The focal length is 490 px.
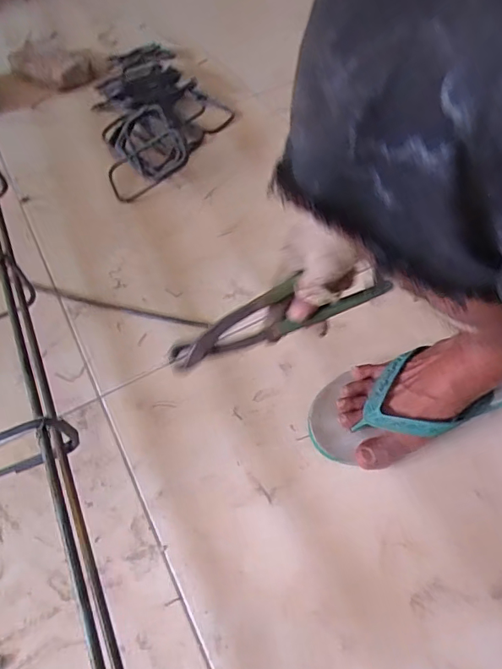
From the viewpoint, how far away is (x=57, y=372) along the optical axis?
1.952 ft

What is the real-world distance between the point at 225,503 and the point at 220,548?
0.045 metres

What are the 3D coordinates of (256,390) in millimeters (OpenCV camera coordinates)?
(7, 67, 581)

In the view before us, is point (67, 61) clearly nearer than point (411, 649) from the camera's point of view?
No

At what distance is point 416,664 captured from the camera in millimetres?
423

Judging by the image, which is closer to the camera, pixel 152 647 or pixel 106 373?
pixel 152 647

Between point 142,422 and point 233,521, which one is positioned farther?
point 142,422

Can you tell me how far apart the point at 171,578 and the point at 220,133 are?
69.4cm

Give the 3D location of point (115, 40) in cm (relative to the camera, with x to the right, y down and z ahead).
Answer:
(-26.5, -57.4, 94.8)

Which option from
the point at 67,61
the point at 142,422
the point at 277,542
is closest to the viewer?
the point at 277,542

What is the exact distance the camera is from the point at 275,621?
449 millimetres

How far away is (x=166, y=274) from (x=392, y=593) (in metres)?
0.469

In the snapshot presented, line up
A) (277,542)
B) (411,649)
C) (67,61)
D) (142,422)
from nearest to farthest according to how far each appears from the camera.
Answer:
1. (411,649)
2. (277,542)
3. (142,422)
4. (67,61)

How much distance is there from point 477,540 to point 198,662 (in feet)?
0.955

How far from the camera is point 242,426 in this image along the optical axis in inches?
21.86

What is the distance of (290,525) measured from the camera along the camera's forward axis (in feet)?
1.628

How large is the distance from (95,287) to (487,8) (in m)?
0.618

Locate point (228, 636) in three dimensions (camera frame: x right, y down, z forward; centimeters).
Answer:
(-2.0, 27.6, 44.3)

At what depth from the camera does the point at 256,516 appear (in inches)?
19.71

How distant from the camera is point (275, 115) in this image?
862 millimetres

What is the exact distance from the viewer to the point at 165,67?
0.861 meters

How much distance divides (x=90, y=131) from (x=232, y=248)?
0.342m

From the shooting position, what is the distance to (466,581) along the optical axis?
18.08 inches
